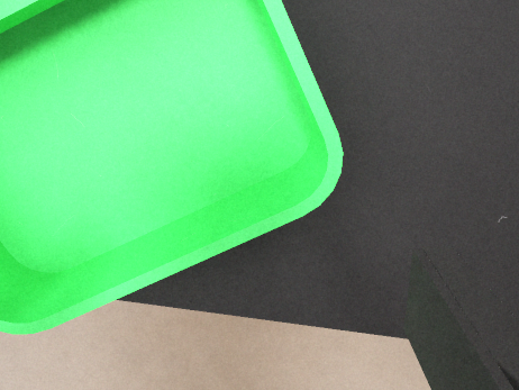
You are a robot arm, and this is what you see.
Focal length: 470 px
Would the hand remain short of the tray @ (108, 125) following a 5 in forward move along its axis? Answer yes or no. No.
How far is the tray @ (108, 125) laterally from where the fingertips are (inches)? 1.5 in left.
